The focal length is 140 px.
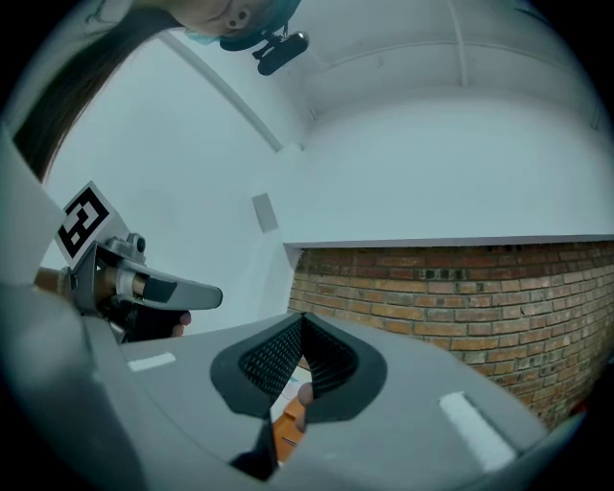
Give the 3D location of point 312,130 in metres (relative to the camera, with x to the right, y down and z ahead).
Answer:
(0.065, -1.179, 1.303)

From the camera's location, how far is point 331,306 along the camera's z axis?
696 millimetres

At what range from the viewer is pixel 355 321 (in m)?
0.605

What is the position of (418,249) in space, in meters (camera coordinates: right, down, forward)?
(0.530, 0.036, 0.578)

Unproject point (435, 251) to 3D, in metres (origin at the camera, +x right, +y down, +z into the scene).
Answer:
(0.592, 0.044, 0.532)

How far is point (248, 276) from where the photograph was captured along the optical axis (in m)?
0.788

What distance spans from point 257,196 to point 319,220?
392 mm

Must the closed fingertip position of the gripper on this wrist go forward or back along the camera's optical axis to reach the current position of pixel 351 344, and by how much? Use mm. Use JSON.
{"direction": "back", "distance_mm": 43}

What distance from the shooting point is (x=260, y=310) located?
2.240ft

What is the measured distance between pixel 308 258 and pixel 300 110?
1.523m

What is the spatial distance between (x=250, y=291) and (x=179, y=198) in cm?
59.1

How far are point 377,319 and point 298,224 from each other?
0.639 meters

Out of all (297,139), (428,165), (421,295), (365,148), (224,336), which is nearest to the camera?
(224,336)

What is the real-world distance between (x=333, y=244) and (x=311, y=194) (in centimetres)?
37.7

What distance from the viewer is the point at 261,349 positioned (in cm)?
6.4

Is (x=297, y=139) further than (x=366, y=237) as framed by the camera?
Yes

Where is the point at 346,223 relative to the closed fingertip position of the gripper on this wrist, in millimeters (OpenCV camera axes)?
(202, -141, 567)

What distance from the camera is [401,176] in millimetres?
610

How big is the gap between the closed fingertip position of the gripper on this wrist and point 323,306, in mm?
681

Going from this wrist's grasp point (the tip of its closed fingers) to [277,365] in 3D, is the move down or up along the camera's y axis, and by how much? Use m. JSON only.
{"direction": "down", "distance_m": 0.025}

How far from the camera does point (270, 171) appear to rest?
911 millimetres

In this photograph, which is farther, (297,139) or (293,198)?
(297,139)

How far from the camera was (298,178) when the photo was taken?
3.222 feet

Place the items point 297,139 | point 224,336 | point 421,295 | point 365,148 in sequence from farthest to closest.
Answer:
point 297,139 > point 365,148 > point 421,295 > point 224,336

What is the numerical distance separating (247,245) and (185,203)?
391mm

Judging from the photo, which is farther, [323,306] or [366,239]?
[323,306]

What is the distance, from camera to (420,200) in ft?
1.709
